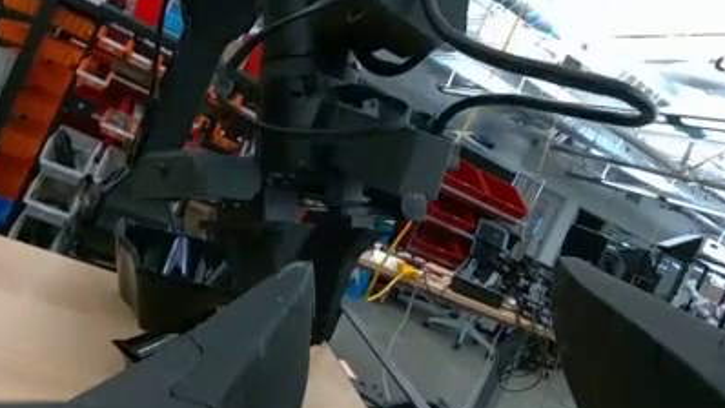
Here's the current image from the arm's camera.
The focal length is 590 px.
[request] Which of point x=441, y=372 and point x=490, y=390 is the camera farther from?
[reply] Point x=441, y=372.
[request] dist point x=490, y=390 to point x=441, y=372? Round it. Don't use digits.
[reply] Two feet.
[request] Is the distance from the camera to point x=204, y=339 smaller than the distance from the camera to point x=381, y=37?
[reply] Yes.
